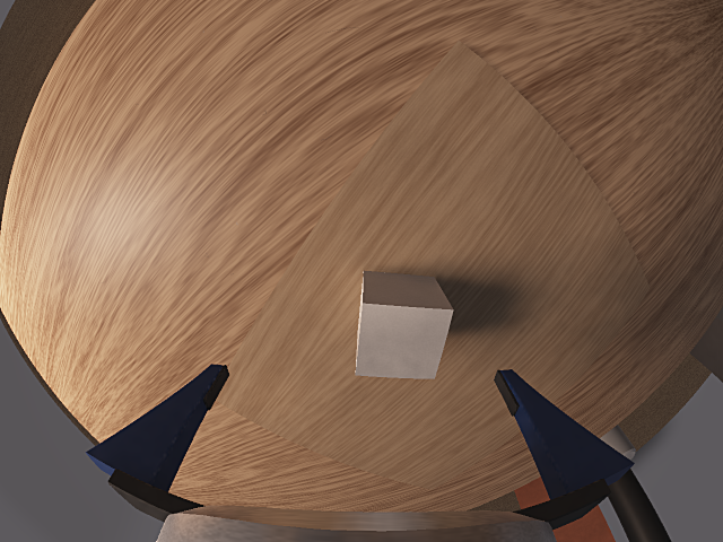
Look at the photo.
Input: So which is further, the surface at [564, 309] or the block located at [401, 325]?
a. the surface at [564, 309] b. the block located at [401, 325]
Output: a
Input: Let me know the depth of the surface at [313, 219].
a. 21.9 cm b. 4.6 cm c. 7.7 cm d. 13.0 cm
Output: d
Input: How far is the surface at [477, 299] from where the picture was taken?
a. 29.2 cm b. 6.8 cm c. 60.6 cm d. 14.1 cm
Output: d
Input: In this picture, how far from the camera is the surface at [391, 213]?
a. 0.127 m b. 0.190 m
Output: a
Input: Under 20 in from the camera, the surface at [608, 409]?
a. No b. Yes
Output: b
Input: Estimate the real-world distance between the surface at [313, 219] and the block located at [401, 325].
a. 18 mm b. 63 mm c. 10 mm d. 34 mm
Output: b
